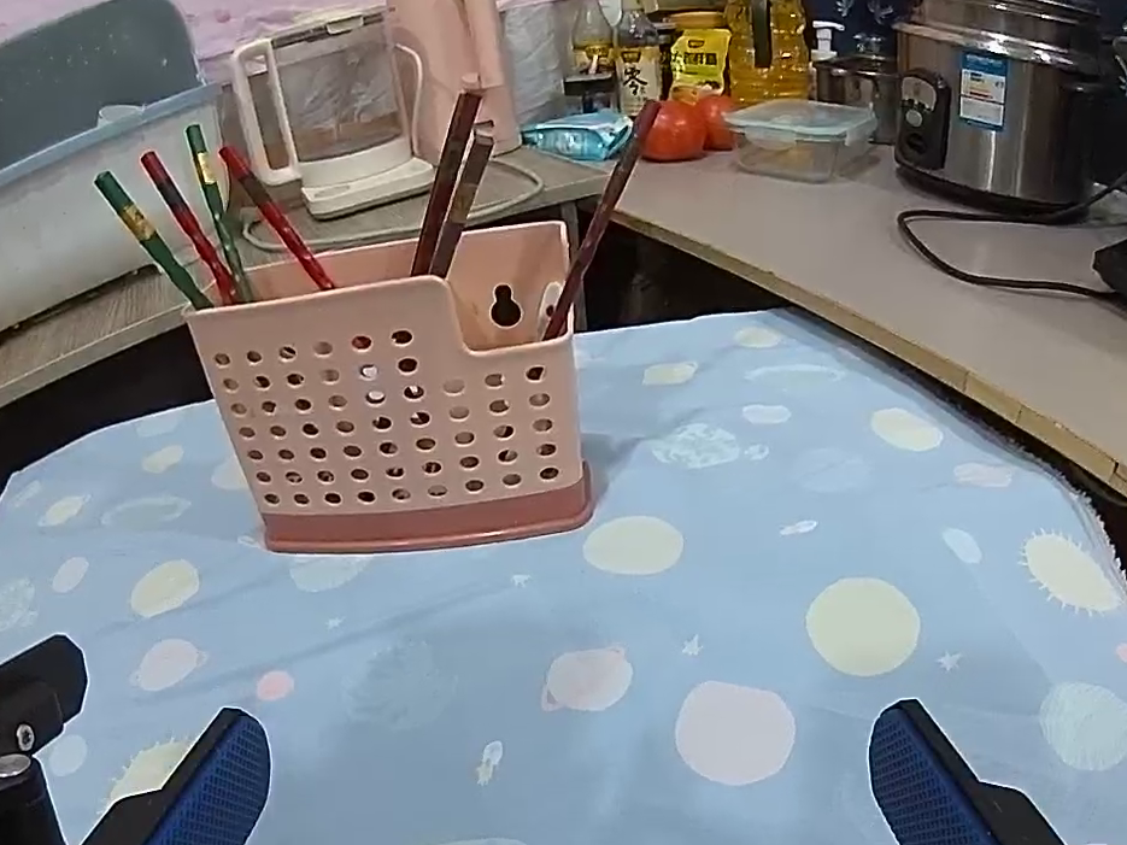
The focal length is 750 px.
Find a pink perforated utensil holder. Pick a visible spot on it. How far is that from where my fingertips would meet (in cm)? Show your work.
Where the fingertips would meet: pixel (578, 716), depth ≈ 12.9 cm
Pink perforated utensil holder: pixel (397, 411), depth ≈ 34.5 cm
Ahead = object depth − fingertip depth = 34.5 − 12.9 = 21.6 cm
Right of the fingertips ≈ -8.4 cm
Down from the fingertips ≈ -8.3 cm
Distance = √(ahead² + right² + down²) = √(21.6² + (-8.4)² + (-8.3)²) = 24.6 cm
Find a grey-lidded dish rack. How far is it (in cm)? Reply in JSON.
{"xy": [47, 180], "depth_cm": 53.0}
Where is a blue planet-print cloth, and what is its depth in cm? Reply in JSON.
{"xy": [567, 663], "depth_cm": 32.0}
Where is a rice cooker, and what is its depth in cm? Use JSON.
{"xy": [1001, 84], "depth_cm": 56.2}
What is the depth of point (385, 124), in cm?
73.5
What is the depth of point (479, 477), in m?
0.37
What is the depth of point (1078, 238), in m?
0.61
